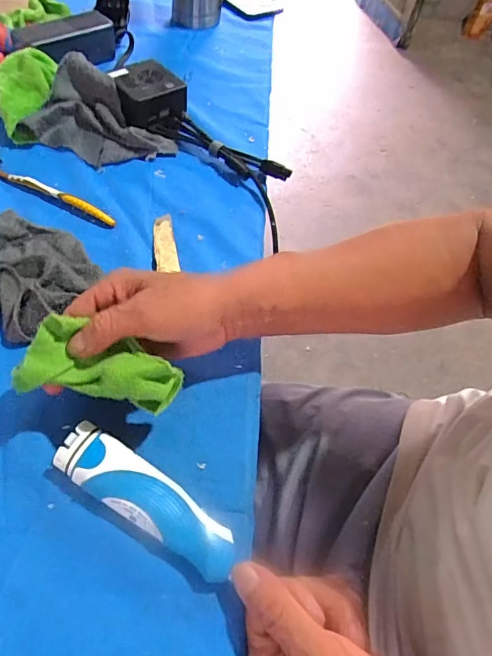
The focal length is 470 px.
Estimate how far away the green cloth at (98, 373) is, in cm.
31.0
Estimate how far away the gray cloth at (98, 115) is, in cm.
53.0
